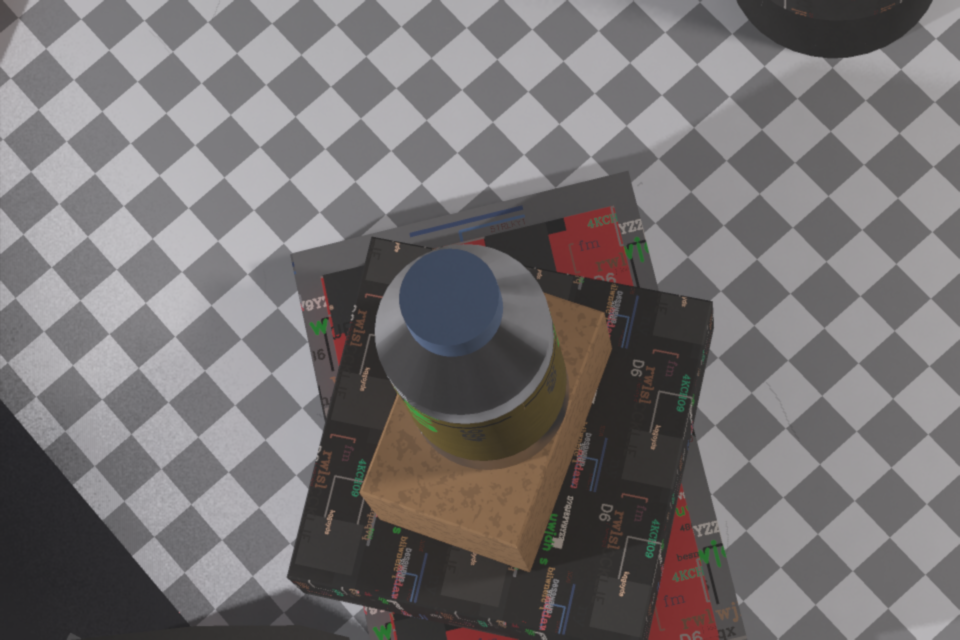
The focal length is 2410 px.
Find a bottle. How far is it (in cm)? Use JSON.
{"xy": [474, 355], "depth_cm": 72.8}
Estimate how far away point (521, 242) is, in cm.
93.6
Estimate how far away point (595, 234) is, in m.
0.93
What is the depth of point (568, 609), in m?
0.86
